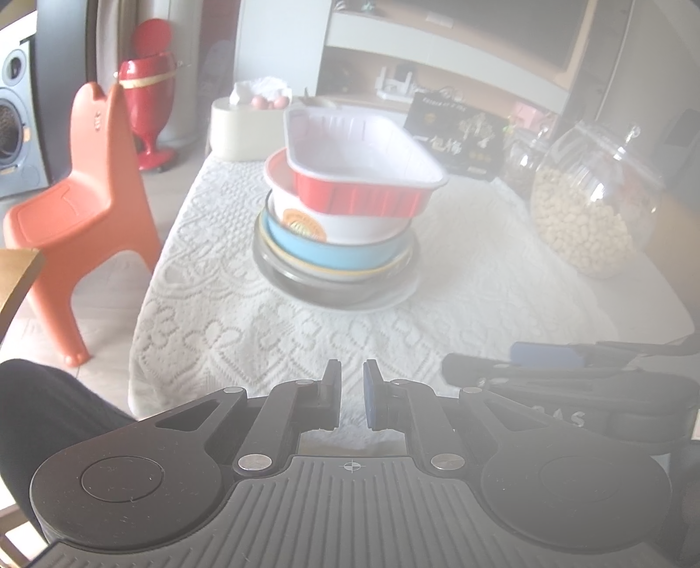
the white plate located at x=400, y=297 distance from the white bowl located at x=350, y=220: 3.9 inches
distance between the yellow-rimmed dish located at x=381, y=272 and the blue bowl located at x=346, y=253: 1.5 inches
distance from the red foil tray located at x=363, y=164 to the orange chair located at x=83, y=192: 28.5 inches
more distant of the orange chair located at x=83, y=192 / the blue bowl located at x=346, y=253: the orange chair
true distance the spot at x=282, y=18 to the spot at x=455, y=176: 52.2 inches
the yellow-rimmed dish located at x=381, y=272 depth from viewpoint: 11.3 inches
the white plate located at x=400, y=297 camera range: 12.1 inches
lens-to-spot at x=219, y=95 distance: 60.4 inches
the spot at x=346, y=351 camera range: 12.1 inches
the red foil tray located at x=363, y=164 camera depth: 12.2 inches
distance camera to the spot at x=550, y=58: 60.7 inches
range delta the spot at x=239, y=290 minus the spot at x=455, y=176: -12.9 inches
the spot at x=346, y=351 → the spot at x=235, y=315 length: 4.4 inches
